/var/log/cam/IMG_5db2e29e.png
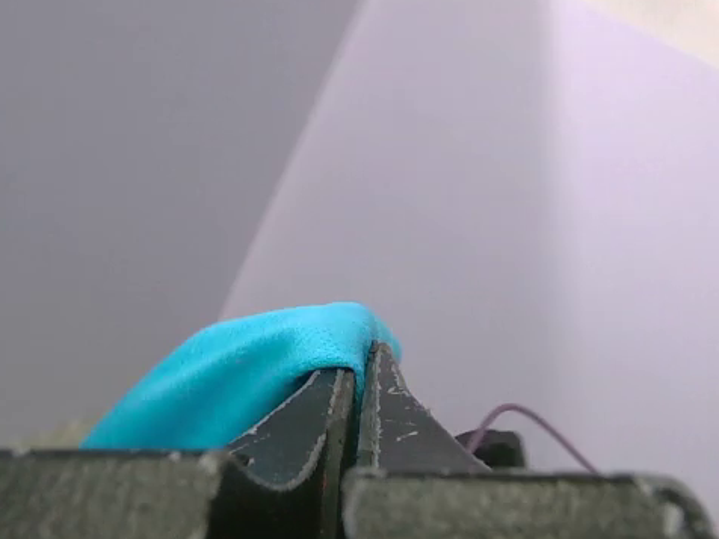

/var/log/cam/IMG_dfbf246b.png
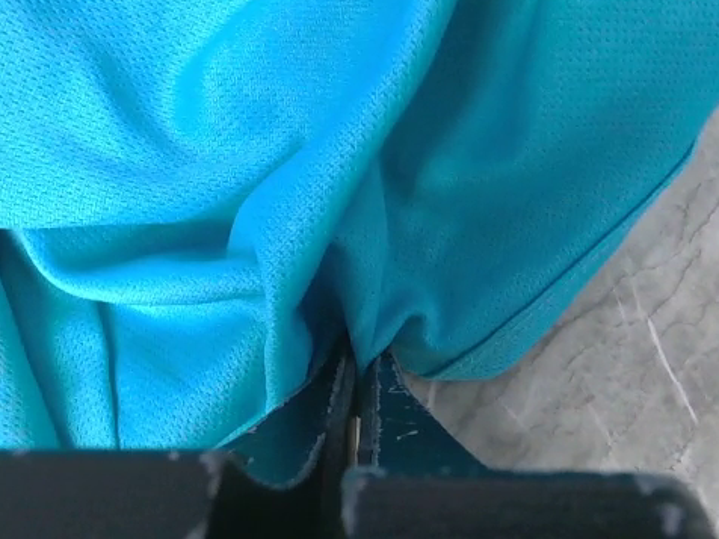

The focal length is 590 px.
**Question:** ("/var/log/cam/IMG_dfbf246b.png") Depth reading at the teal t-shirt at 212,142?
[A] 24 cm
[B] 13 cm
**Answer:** B

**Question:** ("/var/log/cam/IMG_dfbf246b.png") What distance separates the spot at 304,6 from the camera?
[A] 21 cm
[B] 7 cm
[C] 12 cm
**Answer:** C

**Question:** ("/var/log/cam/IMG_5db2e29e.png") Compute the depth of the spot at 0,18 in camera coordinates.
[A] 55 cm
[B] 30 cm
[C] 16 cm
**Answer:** A

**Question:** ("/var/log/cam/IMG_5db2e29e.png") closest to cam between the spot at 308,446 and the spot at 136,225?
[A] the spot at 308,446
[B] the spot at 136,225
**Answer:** A

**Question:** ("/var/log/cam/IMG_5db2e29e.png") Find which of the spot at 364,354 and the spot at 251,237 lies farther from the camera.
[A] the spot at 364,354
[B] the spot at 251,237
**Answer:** B

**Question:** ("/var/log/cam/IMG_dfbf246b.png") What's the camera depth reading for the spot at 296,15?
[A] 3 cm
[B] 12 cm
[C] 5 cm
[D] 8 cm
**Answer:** B

